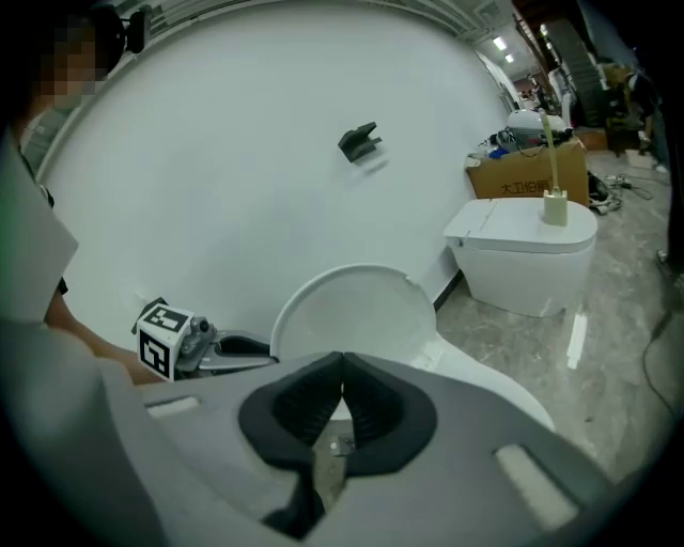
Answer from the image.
**Question:** I'm trying to figure out how much farther back pixel (x=409, y=211) is than pixel (x=267, y=234). Any idea? (in cm)
**Answer:** About 21 centimetres

**Question:** Am I right that pixel (x=332, y=131) is closer to the camera than pixel (x=430, y=141), or not?
**Answer:** Yes

**Question:** Is pixel (x=387, y=150) less than 100 centimetres out from the lens?
**Answer:** Yes

**Question:** Need depth of pixel (x=288, y=299) from the camera. (in cm)
**Answer:** About 63 centimetres

**Question:** How far away from the viewer does pixel (x=268, y=245) sit? (in cm)
**Answer:** About 57 centimetres

**Question:** Compute the norm of the vector from pixel (x=288, y=299) to pixel (x=267, y=234). (in cm)
**Answer:** About 27 centimetres

